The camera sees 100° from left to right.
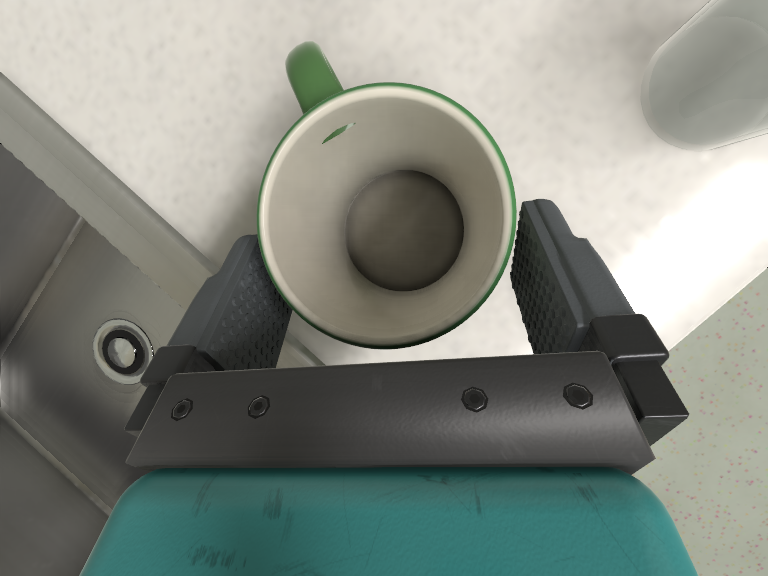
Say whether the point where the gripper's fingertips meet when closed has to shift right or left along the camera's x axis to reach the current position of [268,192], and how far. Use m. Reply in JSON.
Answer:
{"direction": "left", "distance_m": 0.039}

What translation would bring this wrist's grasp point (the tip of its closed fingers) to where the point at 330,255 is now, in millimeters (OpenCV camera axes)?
(-29, -3, 29)

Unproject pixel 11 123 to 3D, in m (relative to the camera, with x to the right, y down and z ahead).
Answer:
(-0.246, -0.108, 0.214)

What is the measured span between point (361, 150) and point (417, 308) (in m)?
0.070

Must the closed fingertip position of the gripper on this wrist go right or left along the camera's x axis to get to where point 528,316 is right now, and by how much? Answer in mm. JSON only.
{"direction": "right", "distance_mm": 47}

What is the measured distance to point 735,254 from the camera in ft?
0.558

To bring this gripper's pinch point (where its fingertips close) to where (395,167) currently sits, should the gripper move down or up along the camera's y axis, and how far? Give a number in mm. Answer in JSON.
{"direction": "up", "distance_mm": 52}

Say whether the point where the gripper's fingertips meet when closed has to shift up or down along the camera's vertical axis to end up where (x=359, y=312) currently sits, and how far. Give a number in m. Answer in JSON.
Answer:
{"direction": "down", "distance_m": 0.022}

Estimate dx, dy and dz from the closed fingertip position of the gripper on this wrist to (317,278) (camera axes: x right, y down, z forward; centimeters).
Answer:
(-3.0, 0.9, 0.0)

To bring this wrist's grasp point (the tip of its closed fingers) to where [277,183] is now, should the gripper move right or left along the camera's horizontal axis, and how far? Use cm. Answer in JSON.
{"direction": "left", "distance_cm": 3.7}

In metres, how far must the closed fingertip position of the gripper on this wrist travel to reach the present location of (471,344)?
0.094

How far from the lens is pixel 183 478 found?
6.0 cm

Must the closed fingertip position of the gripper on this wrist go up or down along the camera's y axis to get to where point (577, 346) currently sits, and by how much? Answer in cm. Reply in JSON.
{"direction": "down", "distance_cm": 2.7}

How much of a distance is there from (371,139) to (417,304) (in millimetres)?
71

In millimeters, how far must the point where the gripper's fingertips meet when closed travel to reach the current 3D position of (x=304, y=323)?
101

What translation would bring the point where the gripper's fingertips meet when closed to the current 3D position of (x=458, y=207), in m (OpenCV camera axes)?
(0.038, -0.032, 0.048)

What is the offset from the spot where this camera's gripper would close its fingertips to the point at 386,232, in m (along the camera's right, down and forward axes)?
(-0.001, -0.019, 0.056)

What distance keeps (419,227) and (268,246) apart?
0.327ft

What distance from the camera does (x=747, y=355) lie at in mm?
999

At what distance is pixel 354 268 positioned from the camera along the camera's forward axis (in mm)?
187
